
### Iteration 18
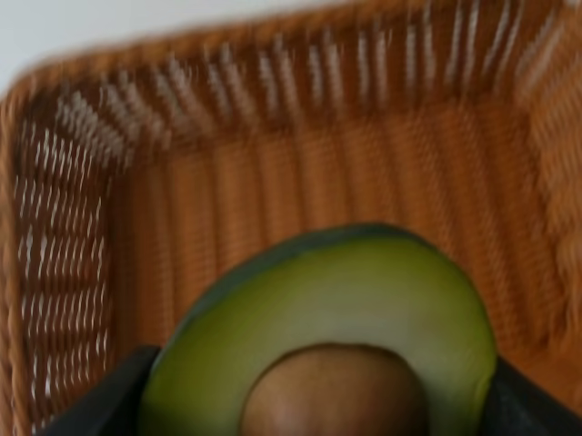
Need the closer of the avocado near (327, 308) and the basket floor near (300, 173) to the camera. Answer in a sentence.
That would be the avocado.
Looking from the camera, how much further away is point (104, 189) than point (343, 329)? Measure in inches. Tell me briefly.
Around 8.5 in, I think.
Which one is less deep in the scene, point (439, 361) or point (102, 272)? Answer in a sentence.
The nearer one is point (439, 361).

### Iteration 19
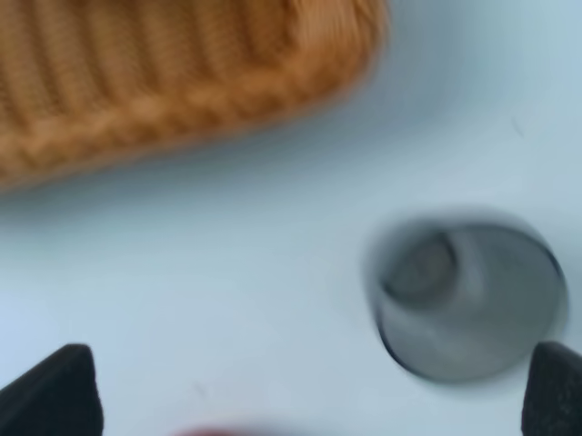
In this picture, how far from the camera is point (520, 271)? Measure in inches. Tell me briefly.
Roughly 11.8 in from the viewpoint.
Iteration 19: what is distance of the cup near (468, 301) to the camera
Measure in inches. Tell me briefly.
Roughly 11.9 in from the viewpoint.
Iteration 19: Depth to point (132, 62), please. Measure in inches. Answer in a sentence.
The depth is 10.9 in.
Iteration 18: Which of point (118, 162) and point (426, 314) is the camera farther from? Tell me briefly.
Point (118, 162), by depth.
